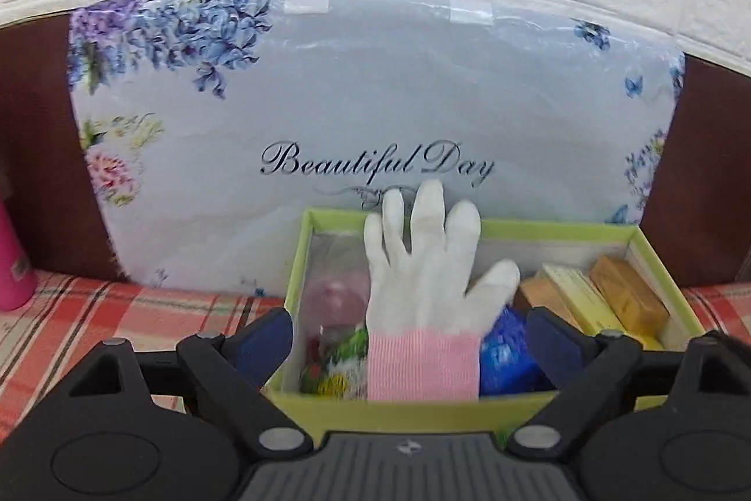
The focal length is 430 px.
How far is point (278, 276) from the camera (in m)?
0.358
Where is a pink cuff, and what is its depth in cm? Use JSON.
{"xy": [419, 366], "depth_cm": 22.8}
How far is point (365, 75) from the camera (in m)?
0.276
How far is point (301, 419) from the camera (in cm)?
19.6
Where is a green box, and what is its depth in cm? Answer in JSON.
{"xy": [532, 245], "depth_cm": 33.9}
